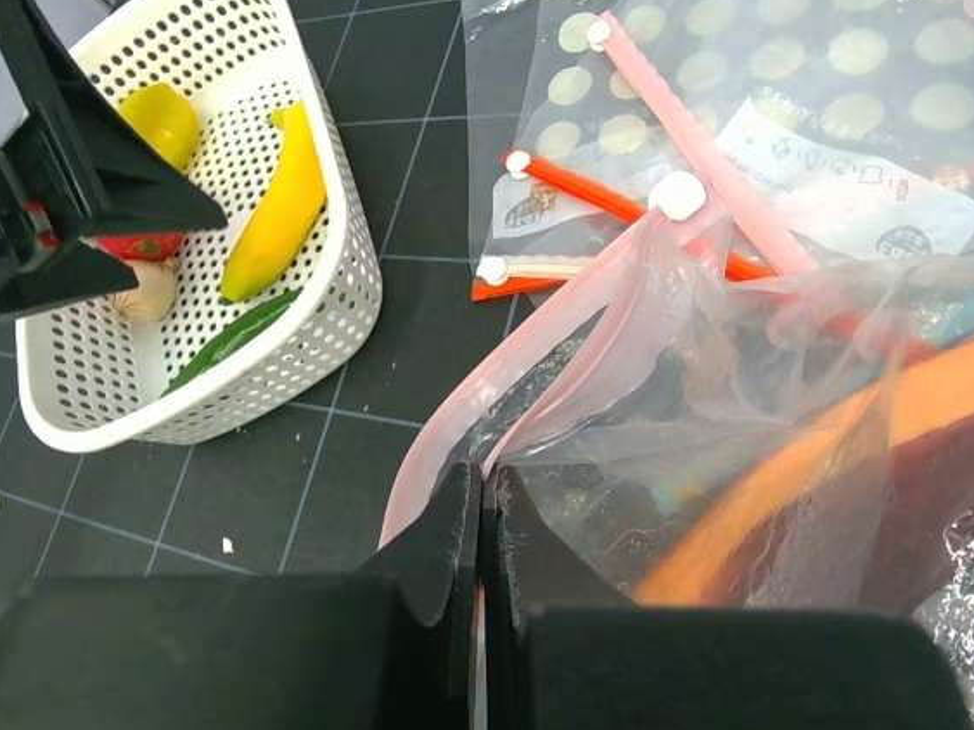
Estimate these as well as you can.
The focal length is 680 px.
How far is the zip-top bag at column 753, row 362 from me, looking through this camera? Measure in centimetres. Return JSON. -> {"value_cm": 32.8}
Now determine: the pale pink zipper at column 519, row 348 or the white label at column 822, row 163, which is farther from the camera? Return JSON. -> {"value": "white label"}
